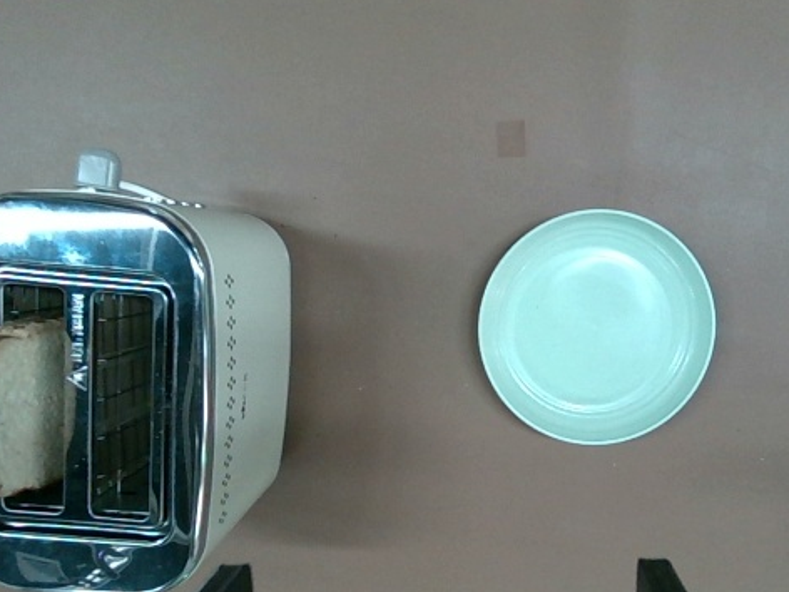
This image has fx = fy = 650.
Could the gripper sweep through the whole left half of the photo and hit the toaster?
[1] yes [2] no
1

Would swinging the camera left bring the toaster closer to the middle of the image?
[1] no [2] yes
2

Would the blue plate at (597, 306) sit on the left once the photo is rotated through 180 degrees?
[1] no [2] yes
2

